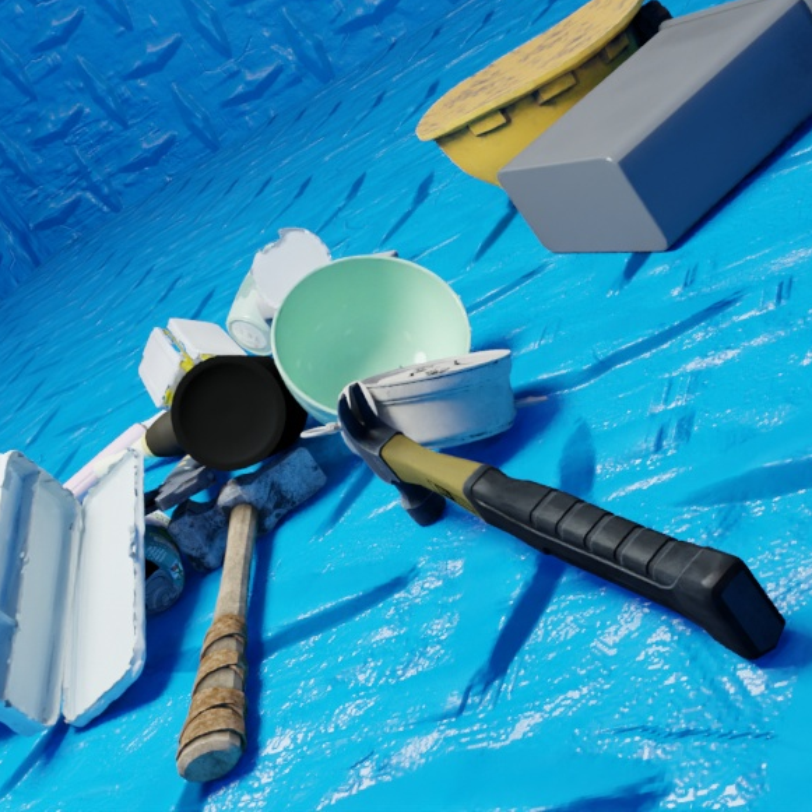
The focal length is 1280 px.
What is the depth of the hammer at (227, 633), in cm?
84.5
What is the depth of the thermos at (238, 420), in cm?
103.8
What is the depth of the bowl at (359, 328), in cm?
98.0
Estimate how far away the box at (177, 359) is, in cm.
143.1
